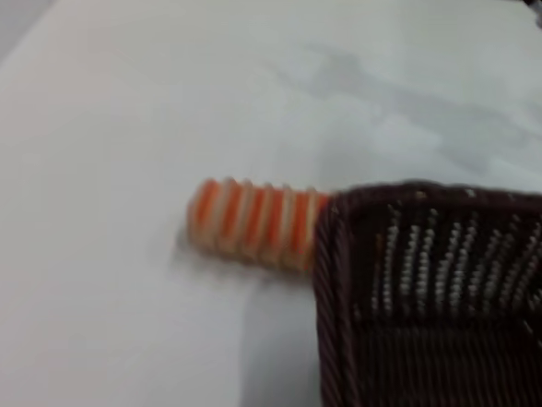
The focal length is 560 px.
Where in the image can you see the basket?

442,299

Find the real distance, not the image one, between pixel 528,137 and pixel 157,47.

0.372 m

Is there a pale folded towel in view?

no

does pixel 482,328 exceed 0.2 m in distance from the camera

yes

